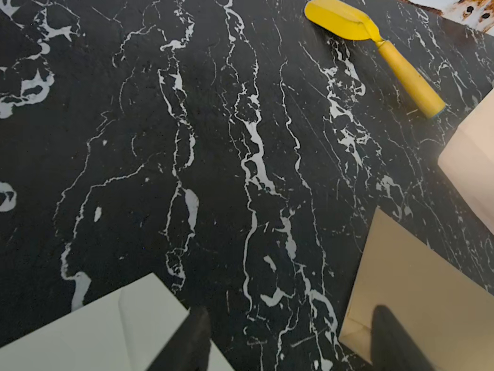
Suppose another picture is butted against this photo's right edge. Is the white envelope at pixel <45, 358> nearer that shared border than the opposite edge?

no

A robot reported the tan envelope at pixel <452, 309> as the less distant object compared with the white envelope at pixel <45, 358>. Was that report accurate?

no

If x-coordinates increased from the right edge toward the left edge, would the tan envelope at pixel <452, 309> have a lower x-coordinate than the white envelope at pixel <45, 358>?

yes

